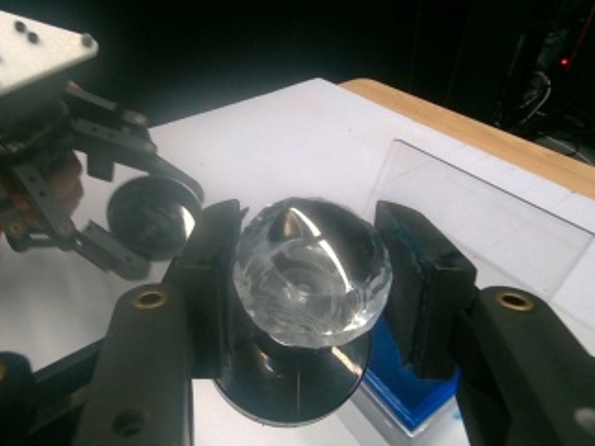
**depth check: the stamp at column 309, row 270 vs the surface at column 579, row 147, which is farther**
the surface at column 579, row 147

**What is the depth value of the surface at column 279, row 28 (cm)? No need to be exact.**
approx. 103 centimetres

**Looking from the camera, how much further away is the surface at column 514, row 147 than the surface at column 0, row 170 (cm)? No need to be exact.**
approx. 30 centimetres

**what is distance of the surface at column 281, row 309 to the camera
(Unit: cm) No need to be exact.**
approx. 9 centimetres

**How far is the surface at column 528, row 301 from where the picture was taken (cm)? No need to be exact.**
approx. 7 centimetres

